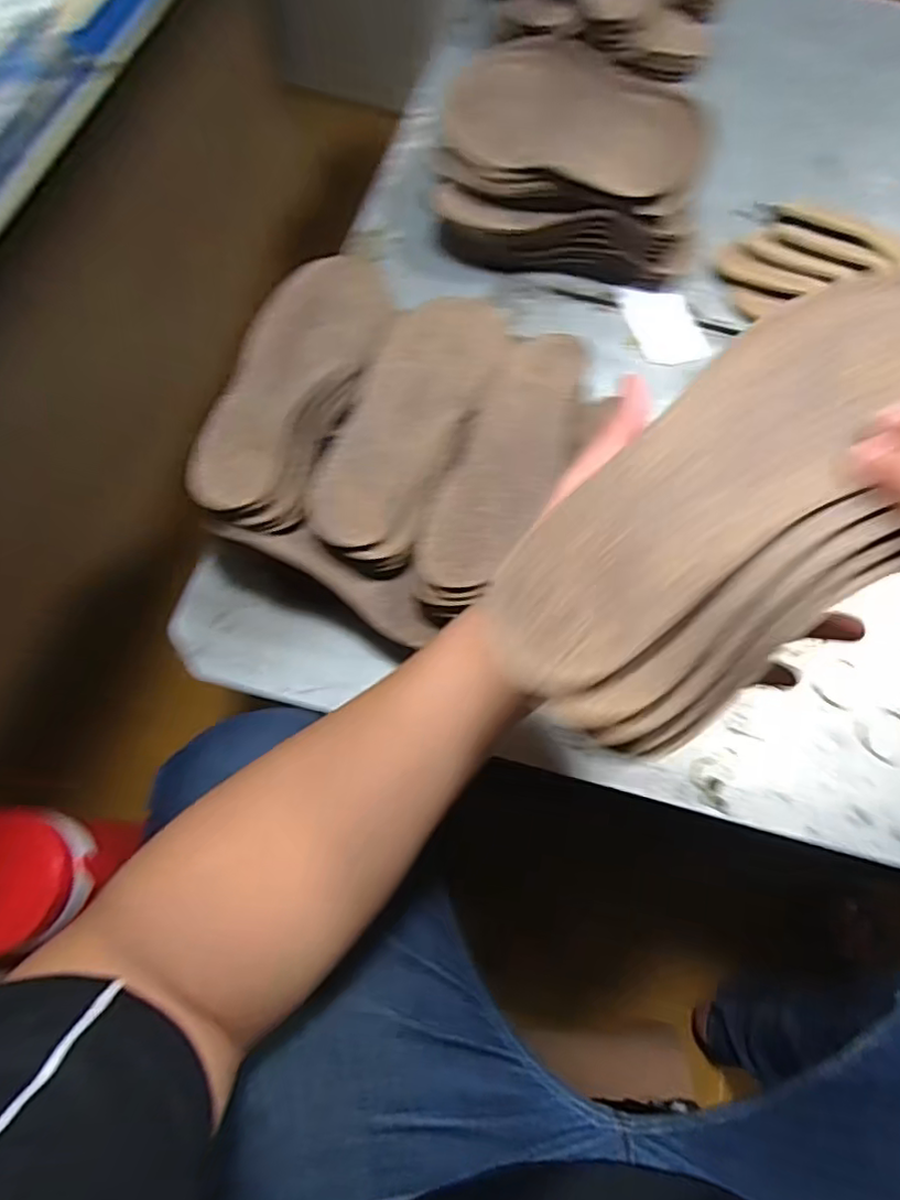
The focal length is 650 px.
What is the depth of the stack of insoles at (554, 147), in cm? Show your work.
Endpoints: (437, 158), (707, 158)
True size ≈ 24.5 cm
Size in pixels = 707 − 437 = 270 px
Distance = focal length × true size / size in pixels = 650 × 24.5 / 270 = 59.0 cm
